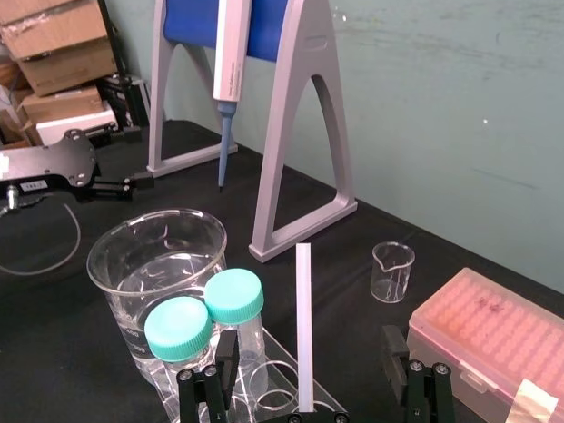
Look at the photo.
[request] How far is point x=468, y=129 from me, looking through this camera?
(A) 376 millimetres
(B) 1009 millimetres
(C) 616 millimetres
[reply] C
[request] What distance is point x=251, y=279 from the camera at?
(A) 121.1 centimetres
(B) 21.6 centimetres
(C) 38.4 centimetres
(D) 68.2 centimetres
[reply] B
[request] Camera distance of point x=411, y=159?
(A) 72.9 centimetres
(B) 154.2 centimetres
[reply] A
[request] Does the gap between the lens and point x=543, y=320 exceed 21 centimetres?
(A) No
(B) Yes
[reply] B
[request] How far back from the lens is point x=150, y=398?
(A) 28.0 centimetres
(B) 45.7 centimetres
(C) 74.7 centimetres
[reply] A
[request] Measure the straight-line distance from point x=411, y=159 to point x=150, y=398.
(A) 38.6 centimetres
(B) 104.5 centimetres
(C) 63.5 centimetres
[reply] C
